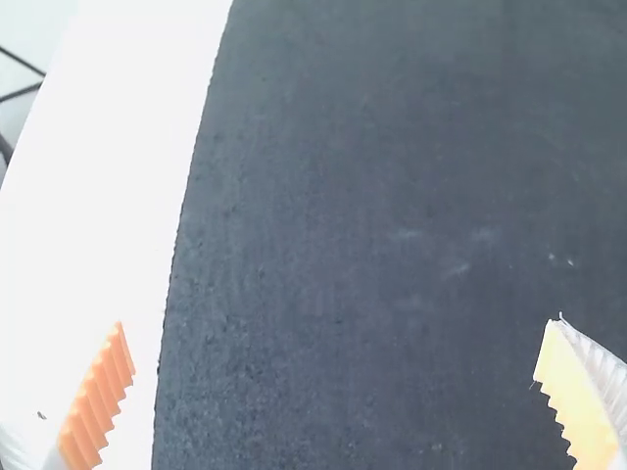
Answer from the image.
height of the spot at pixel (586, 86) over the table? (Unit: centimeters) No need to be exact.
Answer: 0 cm
